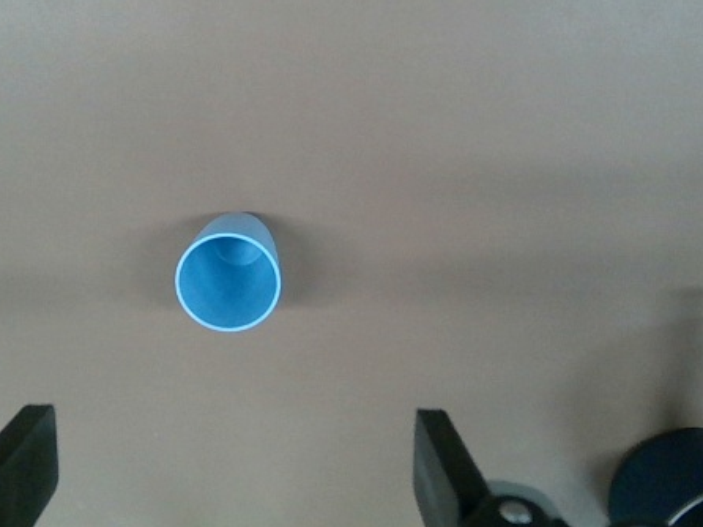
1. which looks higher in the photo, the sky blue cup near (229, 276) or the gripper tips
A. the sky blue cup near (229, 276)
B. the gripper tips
A. the sky blue cup near (229, 276)
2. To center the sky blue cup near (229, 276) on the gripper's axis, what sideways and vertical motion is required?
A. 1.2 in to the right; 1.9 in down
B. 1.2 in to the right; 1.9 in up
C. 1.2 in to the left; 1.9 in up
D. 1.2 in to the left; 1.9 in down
D. 1.2 in to the left; 1.9 in down
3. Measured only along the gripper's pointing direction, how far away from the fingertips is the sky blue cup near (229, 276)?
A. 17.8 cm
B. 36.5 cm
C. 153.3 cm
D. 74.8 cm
B. 36.5 cm
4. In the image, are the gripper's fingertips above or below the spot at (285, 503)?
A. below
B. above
B. above
